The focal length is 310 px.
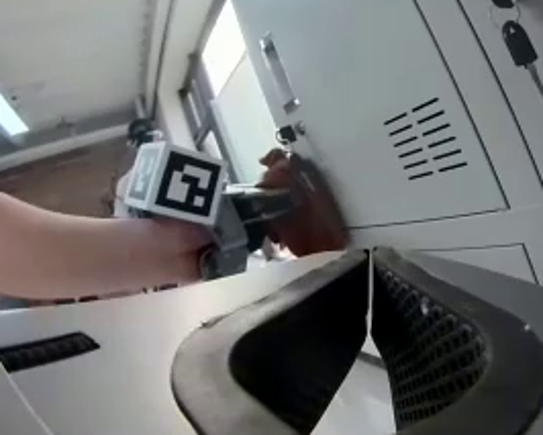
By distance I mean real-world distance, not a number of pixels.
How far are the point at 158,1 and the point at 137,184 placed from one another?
2410 mm

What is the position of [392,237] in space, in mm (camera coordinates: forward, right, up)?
(320, 125, -27)

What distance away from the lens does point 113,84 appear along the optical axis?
3362 mm

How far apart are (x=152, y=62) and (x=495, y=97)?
344.5 centimetres

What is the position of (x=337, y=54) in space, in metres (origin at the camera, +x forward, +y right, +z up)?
(0.265, 0.059, 0.155)

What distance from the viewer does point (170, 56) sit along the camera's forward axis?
8.980 ft

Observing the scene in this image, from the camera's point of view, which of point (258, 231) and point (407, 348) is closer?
point (407, 348)

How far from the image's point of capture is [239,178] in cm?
298.6

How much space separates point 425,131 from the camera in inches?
8.71

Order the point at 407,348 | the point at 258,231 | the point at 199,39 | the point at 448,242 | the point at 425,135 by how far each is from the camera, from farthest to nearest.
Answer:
the point at 199,39
the point at 258,231
the point at 448,242
the point at 425,135
the point at 407,348

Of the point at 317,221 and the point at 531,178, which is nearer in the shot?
the point at 531,178

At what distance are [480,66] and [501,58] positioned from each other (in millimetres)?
16

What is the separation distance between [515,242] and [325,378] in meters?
0.19

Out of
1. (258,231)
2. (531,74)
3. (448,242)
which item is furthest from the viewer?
(258,231)

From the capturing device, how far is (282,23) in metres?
0.32

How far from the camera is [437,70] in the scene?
183 millimetres

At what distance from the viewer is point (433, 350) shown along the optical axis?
0.263 ft

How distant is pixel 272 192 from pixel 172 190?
0.11 meters

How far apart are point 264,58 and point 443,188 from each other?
11.48 inches

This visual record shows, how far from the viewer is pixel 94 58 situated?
8.952 feet

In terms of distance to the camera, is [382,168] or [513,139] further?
[382,168]

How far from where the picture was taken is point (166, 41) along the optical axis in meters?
2.49

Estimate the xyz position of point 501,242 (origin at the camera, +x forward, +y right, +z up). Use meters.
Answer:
(0.209, 0.175, -0.032)
